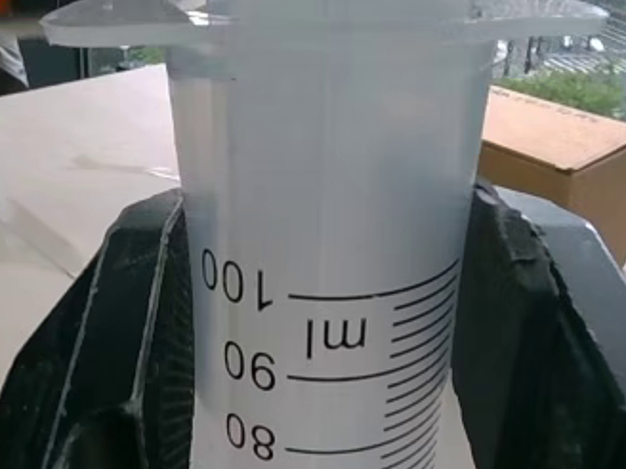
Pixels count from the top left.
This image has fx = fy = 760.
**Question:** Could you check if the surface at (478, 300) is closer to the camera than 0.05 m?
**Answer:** no

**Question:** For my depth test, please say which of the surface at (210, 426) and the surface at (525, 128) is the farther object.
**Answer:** surface at (525, 128)

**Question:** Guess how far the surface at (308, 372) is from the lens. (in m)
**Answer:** 0.082

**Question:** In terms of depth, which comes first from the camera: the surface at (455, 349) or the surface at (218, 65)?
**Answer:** surface at (218, 65)

